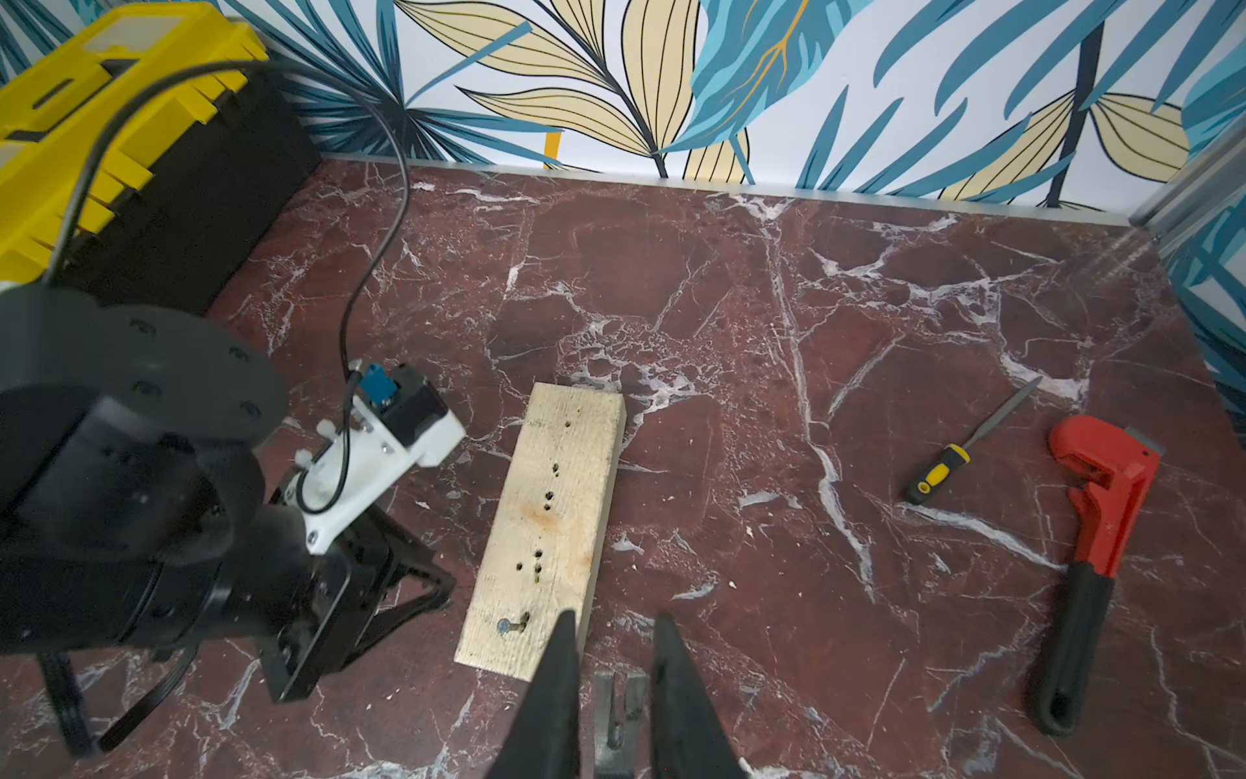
Judging by the image, how wide do you think the wooden block near column 542, row 553 is? (Unit: m) No need to be exact. 0.08 meters
How far do you reckon the red wrench near column 1110, row 456 is from the yellow-black handle near column 954, row 456? (Unit: m) No need to be exact. 0.10 meters
what depth is the wooden block near column 542, row 553 at
(Unit: m) No need to be exact. 0.32 meters
